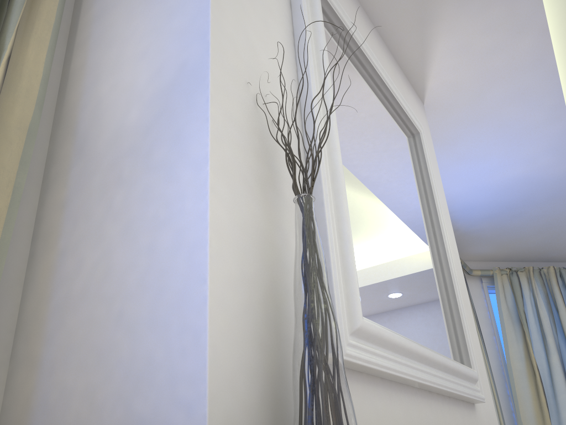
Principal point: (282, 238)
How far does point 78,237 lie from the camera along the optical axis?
0.72 m

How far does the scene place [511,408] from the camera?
3.25 metres

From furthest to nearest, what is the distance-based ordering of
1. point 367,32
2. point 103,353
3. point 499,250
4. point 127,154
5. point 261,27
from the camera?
point 499,250 → point 367,32 → point 261,27 → point 127,154 → point 103,353

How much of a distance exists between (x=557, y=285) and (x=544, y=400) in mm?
875

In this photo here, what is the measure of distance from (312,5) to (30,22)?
0.56 metres

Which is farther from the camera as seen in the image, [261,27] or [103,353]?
[261,27]

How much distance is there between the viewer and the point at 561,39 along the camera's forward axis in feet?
7.28

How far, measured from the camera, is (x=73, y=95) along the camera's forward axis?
0.90 meters

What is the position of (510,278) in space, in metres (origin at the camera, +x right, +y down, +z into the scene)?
(1.66, 0.29, 3.58)

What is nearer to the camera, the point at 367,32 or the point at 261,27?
the point at 261,27

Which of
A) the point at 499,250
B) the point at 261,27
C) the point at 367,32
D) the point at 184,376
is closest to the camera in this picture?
the point at 184,376

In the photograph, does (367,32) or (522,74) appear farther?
(522,74)

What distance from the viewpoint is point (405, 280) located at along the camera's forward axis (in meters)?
1.11

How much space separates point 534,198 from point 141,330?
2834 millimetres

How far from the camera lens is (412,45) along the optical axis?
5.78 feet

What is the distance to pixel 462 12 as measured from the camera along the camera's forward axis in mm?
1646

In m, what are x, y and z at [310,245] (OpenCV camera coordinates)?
(0.04, 0.01, 0.62)

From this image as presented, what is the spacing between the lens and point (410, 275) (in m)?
1.15

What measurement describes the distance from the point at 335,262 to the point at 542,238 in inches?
123

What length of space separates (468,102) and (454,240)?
67 cm

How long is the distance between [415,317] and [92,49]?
86 cm

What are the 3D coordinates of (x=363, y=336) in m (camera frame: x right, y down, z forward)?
(0.13, 0.15, 0.78)

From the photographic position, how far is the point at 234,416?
1.68 feet
